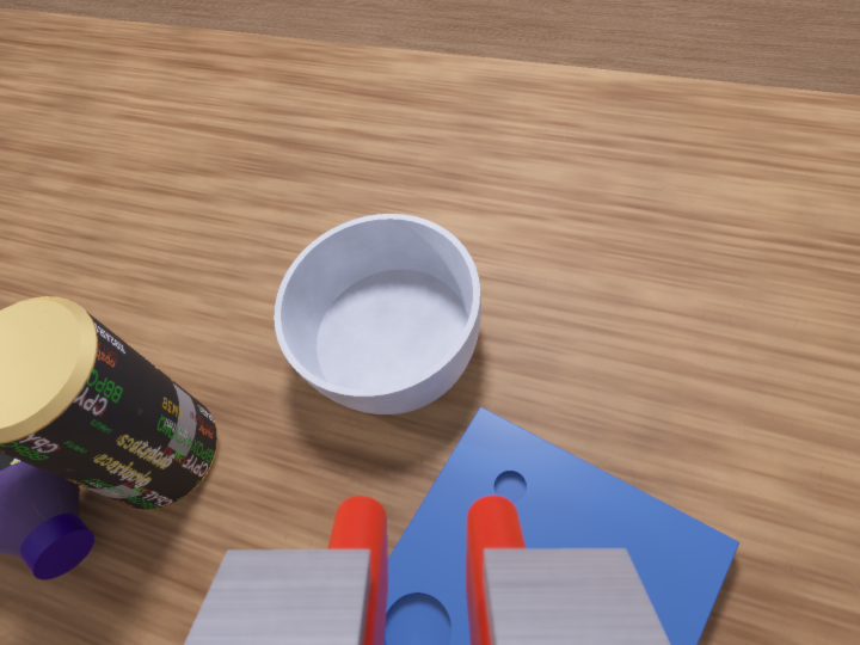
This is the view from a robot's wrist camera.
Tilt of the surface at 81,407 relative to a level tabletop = 90 degrees
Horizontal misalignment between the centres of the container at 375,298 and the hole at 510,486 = 113 mm
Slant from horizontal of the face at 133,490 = 90 degrees
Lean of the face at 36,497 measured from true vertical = 45 degrees
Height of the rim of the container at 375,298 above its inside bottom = 42 mm
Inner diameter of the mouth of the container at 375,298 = 103 mm
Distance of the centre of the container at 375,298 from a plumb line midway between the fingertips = 168 mm
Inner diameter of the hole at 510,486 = 16 mm
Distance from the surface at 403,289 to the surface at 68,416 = 193 mm
